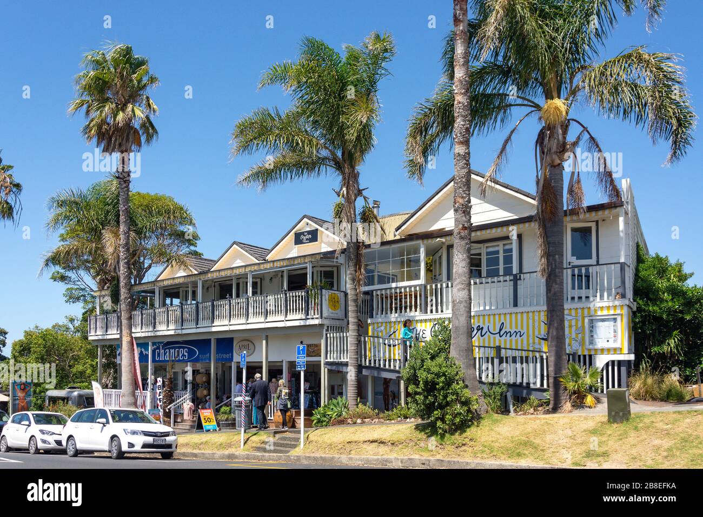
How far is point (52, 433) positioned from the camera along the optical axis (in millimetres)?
21062

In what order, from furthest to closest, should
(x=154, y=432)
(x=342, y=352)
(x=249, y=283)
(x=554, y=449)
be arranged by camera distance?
(x=249, y=283)
(x=342, y=352)
(x=154, y=432)
(x=554, y=449)

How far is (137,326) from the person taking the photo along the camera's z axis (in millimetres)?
32281

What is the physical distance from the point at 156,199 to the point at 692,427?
32653 millimetres

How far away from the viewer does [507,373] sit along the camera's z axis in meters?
18.6

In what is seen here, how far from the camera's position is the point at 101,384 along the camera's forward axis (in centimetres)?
3559

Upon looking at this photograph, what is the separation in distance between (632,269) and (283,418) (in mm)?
11389

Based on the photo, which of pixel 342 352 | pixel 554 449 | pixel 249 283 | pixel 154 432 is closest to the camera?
pixel 554 449

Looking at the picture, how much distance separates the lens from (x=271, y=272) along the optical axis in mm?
29359

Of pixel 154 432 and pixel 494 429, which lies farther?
pixel 154 432

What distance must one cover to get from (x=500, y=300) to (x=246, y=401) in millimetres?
8040

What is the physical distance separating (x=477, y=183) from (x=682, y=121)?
356 inches

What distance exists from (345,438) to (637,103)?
33.7ft

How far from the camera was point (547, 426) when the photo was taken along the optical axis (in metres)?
14.6

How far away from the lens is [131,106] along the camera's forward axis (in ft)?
84.6

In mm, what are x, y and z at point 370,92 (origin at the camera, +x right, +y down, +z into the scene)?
(551, -4773, 20625)

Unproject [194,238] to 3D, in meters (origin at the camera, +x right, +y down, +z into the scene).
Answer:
(-9.01, -1.17, 41.34)

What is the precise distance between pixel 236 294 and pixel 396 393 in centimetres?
965

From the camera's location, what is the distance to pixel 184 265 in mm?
32500

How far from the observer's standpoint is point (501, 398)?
18.4 metres

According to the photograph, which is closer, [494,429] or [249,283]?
[494,429]

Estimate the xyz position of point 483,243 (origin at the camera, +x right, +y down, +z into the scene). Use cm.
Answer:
(430, -48, 2338)

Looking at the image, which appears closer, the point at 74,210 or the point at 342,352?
the point at 342,352
